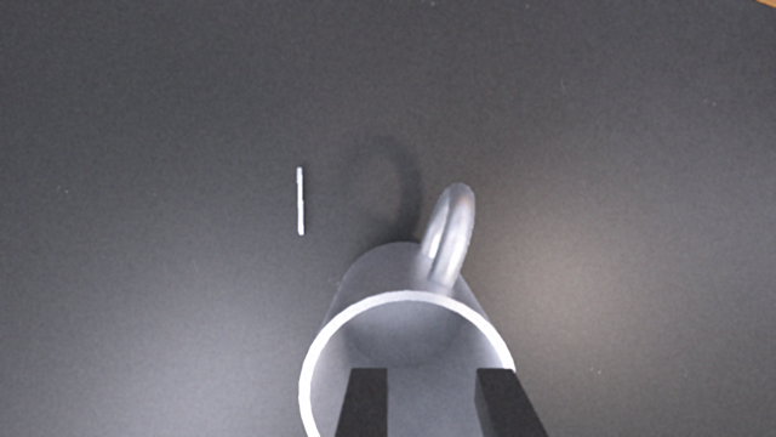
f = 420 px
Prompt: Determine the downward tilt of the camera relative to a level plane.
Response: approximately 83 deg

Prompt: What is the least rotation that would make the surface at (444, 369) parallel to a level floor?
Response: approximately 90 deg

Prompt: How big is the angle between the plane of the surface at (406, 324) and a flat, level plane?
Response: approximately 0 deg

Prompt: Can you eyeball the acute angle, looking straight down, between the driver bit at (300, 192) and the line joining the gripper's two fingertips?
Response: approximately 90 deg

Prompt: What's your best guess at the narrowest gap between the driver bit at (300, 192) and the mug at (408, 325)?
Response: approximately 3.0 cm

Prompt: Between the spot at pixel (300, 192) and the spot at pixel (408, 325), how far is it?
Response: approximately 9.2 cm

